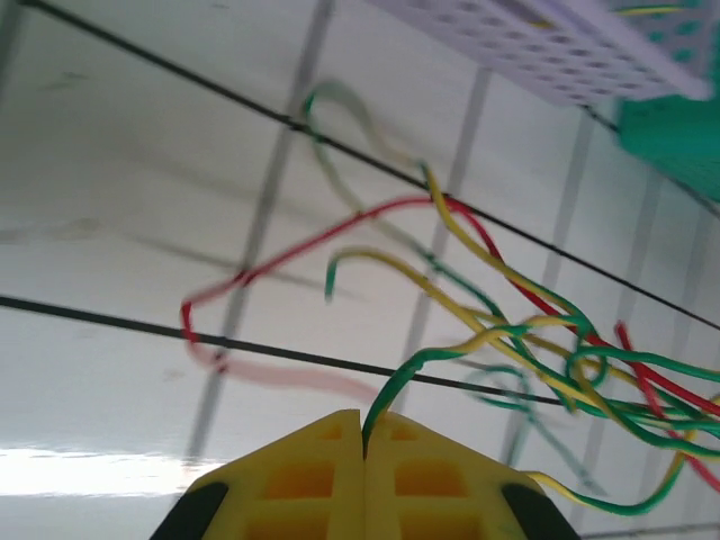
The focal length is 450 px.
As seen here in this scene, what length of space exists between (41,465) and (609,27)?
272mm

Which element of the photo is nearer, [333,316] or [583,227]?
[333,316]

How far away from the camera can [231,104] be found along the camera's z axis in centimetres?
18.3

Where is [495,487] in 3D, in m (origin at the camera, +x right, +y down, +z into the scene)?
(0.020, 0.031, 0.063)

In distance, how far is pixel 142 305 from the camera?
0.567 ft

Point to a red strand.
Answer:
(281, 257)

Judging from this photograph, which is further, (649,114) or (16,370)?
(649,114)

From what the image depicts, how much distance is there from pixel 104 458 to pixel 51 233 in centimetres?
8.8

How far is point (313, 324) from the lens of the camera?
0.211 m

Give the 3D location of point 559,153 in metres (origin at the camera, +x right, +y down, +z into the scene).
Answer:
(0.133, -0.078, 0.291)

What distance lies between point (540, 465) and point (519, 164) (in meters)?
0.207

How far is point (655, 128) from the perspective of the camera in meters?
0.290

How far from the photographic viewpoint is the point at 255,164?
7.51 inches

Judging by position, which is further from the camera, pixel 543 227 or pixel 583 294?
pixel 583 294

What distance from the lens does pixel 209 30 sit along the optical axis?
0.579 feet

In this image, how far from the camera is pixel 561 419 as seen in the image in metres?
0.318

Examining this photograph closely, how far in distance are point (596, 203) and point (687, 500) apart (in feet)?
1.105

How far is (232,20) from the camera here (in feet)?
0.592
